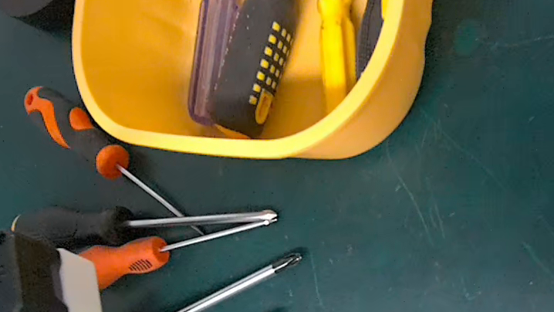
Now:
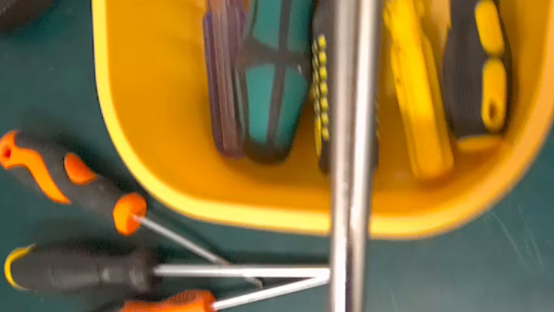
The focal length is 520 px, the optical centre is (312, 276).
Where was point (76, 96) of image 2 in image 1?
hidden
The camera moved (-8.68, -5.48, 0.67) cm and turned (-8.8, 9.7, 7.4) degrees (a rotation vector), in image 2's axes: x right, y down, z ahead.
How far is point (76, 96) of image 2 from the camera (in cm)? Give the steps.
In image 1: hidden, so can't triangulate
Estimated depth ≈ 28.6 cm
